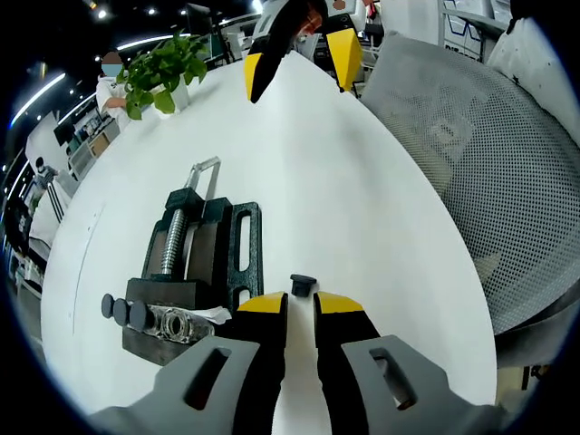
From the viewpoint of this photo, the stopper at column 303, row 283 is 12.5 cm away.
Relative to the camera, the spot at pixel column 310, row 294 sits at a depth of 12.9 cm.
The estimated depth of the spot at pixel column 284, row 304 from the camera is 10.0 cm.
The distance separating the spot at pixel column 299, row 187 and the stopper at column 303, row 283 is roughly 10.2 cm.
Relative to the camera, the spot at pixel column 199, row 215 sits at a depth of 16.0 cm.
